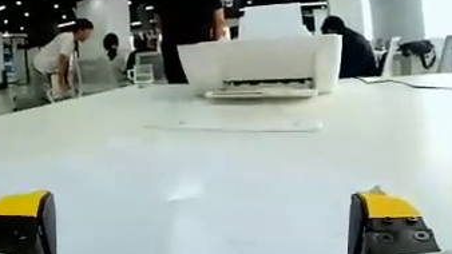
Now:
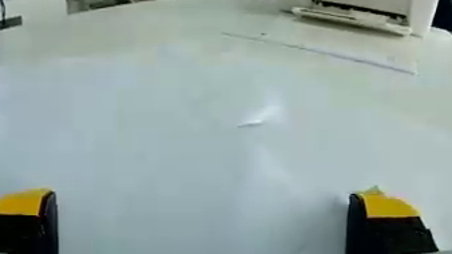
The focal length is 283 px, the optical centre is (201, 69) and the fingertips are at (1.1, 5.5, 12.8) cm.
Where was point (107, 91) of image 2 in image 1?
[56, 185]
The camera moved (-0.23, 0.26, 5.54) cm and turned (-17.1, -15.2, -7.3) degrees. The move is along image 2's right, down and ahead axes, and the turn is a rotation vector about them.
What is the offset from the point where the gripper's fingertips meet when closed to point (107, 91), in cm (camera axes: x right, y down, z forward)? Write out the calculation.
Match in image 1: (56, 185)
Lens distortion: too large to triangulate
Estimated depth ≈ 23.3 cm
Right of the camera ≈ -8.1 cm
Down from the camera ≈ 1.9 cm
From the fingertips = (right, down, depth) - fingertips = (-8.1, 1.9, 23.3) - (1.1, 5.5, 12.8) = (-9.2, -3.6, 10.5) cm
Between the fingers? no
